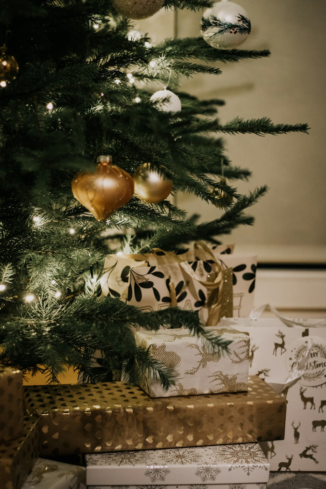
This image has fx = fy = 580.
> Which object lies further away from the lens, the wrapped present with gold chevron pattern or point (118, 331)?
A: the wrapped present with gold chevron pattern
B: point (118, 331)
A: the wrapped present with gold chevron pattern
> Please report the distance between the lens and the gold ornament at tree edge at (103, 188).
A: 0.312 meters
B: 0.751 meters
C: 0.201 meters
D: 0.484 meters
B: 0.751 meters
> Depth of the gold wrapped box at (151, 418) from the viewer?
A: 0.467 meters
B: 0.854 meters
B: 0.854 meters
